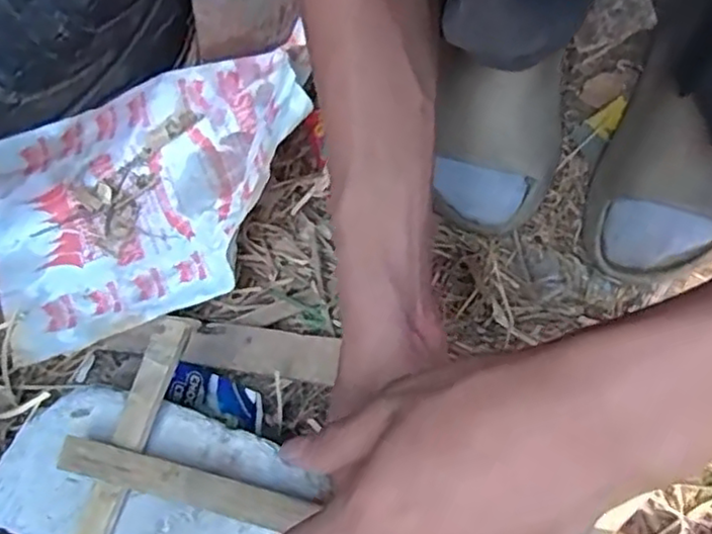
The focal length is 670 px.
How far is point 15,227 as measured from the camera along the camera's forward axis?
518mm

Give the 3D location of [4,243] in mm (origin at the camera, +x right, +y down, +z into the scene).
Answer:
(-267, -17, 514)

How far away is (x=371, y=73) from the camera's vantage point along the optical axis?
34.9cm

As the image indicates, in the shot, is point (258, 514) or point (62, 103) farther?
point (62, 103)

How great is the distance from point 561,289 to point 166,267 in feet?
0.975

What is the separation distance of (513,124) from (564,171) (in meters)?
0.064

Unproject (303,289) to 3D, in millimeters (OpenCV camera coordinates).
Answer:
(-39, 18, 507)

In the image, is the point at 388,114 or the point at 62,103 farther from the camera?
the point at 62,103

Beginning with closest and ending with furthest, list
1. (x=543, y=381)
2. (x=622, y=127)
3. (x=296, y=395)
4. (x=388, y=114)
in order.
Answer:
1. (x=543, y=381)
2. (x=388, y=114)
3. (x=296, y=395)
4. (x=622, y=127)

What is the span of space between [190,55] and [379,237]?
1.173ft

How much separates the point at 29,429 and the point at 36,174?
190mm

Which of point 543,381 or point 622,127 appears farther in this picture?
point 622,127

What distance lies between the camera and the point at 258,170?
1.559 ft

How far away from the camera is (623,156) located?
1.646 ft

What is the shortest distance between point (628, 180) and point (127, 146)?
1.269 ft

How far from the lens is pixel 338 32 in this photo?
350mm

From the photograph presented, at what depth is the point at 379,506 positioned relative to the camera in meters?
0.228

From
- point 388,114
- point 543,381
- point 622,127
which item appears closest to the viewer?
point 543,381

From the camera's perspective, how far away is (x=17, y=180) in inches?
19.01

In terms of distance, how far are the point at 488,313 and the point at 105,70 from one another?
1.080 ft

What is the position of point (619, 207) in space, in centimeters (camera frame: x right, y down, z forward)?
(19.0, -4.1, 49.3)

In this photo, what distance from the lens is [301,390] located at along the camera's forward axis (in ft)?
1.558

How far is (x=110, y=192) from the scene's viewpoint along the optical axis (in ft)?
1.781
